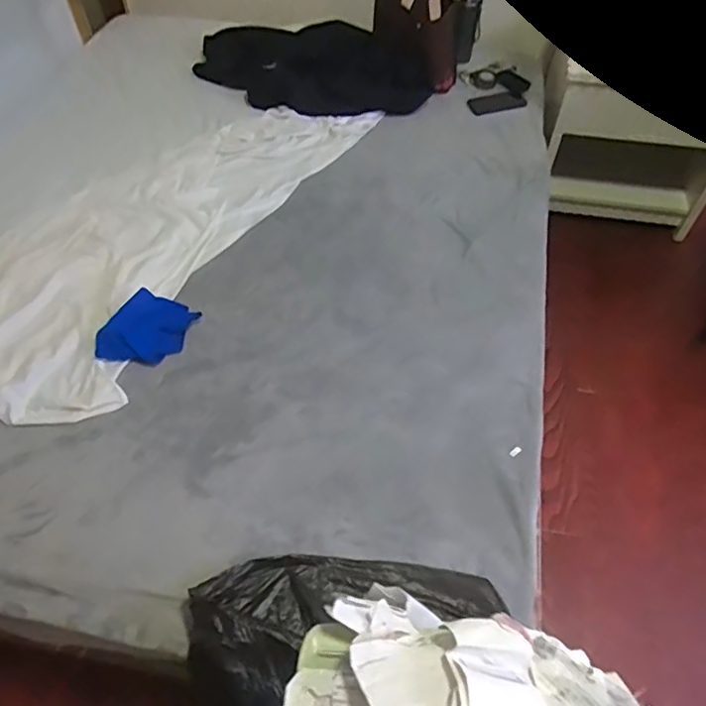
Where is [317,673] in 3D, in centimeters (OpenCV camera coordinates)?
(-3.3, 30.1, 54.3)

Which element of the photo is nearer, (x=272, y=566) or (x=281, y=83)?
(x=272, y=566)

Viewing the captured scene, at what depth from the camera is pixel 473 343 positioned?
120.6 cm

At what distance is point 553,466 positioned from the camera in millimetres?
1522

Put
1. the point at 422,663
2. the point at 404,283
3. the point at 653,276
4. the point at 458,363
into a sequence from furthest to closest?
the point at 653,276
the point at 404,283
the point at 458,363
the point at 422,663

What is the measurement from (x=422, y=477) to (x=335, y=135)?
1.094m

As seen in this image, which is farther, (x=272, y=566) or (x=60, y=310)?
(x=60, y=310)

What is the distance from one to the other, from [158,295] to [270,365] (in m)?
0.314

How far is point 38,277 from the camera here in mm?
1318

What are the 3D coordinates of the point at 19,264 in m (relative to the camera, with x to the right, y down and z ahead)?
(-0.767, -0.204, 1.331)

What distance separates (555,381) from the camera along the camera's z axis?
66.58 inches

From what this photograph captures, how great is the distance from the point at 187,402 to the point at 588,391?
1146 millimetres

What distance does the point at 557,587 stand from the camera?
4.422ft

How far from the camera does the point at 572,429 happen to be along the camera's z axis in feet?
5.222

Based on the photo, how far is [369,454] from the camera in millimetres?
1044

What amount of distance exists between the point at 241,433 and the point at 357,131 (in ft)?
3.429

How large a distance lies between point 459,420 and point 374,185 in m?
0.754

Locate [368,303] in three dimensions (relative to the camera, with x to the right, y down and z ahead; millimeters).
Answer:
(34, -108, 1274)

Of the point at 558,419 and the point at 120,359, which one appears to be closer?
the point at 120,359

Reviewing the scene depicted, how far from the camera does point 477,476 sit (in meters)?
1.022

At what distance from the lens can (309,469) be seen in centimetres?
101.9

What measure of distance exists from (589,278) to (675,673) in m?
1.249

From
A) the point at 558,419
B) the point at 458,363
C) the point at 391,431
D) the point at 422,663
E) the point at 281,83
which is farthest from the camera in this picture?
the point at 281,83
